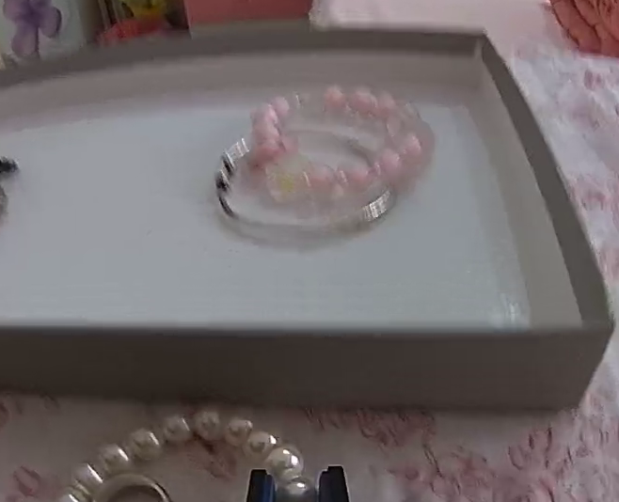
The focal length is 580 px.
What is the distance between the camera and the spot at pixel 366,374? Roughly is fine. 14 cm.
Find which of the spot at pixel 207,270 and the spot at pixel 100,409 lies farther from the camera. The spot at pixel 207,270.
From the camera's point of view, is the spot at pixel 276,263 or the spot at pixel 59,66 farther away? The spot at pixel 59,66.
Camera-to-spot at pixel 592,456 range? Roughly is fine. 13 cm.
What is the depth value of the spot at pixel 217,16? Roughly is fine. 185 cm.
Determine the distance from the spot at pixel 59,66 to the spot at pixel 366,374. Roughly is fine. 27 cm.
